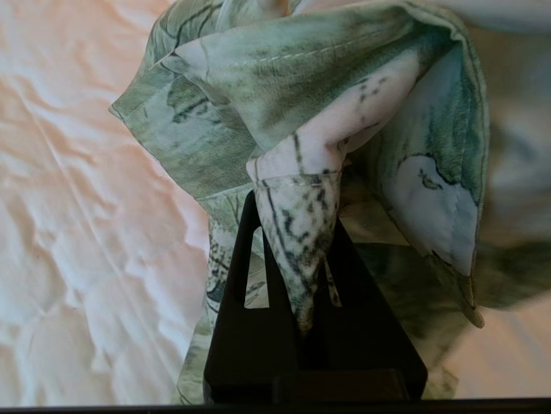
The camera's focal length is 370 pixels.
[request] The spot at pixel (155, 336) and the spot at pixel (544, 314): which is further from the camera? Tell me briefly.
[reply] The spot at pixel (544, 314), I'd say.
[request] Please tell me whether the spot at pixel (66, 223) or the spot at pixel (35, 50) is farther from the camera. Answer in a sentence.
[reply] That's the spot at pixel (35, 50).
[request] distance camera the spot at pixel (101, 220)
In cm, please. Tell me briefly.
[reply] 35.9 centimeters, roughly.
[request] If I drew a straight line from the spot at pixel (35, 50) to the spot at pixel (66, 223), how long would it be, in cm? Answer in a sentence.
[reply] The distance is about 21.7 centimeters.
[request] Guess how far the spot at pixel (30, 341) is from the lens. In cm, please. Answer in a sentence.
[reply] Its depth is about 31.1 centimeters.
